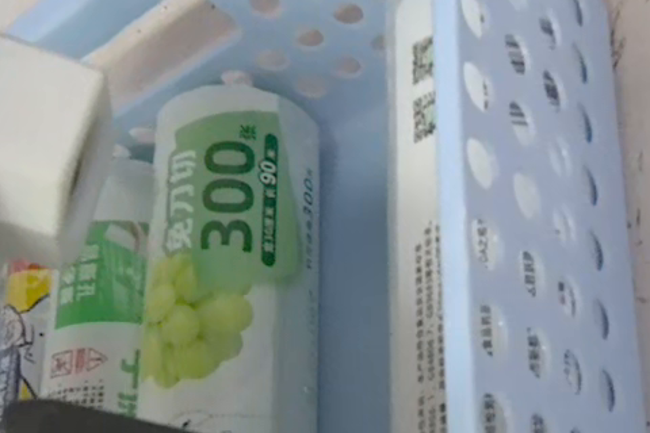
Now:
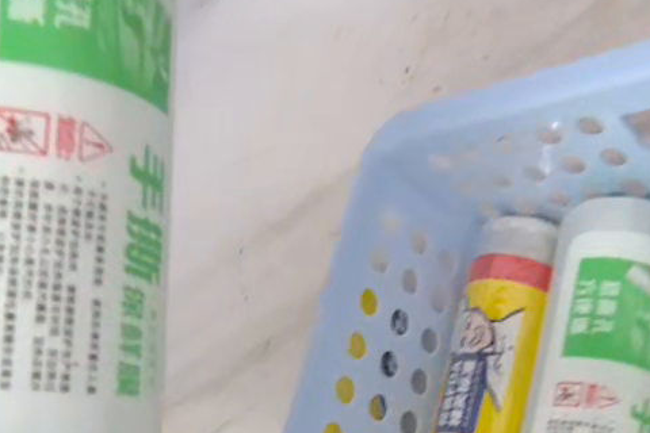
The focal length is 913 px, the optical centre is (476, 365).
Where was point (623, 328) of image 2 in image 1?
[105, 287]
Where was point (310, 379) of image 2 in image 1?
out of view
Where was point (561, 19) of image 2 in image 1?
out of view
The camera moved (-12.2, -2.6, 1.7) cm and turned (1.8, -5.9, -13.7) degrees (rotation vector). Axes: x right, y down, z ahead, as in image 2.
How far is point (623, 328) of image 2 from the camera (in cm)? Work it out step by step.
In image 1: (105, 287)
Lens distortion: small
Without the rotation = (105, 287) rotated by (-1.8, 5.9, 13.7) degrees = (235, 246)
Shift in x = 235 − 623 = -388 px
Pixels from centre = 235 − 476 = -241 px
Depth = (focal length × move right − pixels from centre × move ahead) / shift = (913 × (-12.2) − (-241) × 1.7) / (-388) = (-11138.6 − (-409.7)) / (-388) = -10728.9 / (-388) = 27.7 cm
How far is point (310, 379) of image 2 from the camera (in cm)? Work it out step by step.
In image 1: out of view, so can't triangulate
Depth by eye ≈ 28.7 cm
